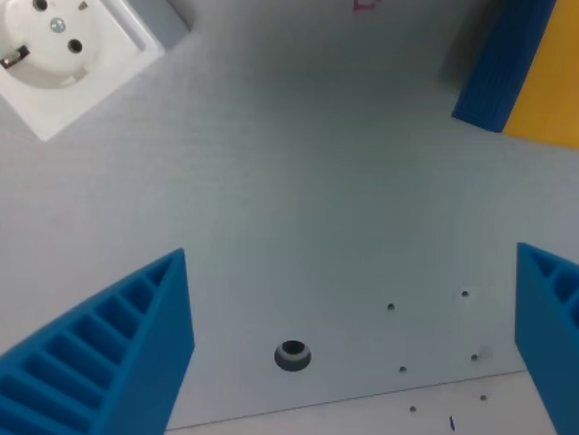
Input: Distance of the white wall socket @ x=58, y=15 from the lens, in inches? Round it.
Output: 13 inches
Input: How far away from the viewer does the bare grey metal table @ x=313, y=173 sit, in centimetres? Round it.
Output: 37 centimetres
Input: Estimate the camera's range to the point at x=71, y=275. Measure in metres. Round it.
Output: 0.40 metres
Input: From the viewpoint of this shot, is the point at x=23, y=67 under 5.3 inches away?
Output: No
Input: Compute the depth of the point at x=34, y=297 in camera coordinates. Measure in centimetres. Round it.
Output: 40 centimetres
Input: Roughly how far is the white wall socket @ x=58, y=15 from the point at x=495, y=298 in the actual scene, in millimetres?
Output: 231 millimetres
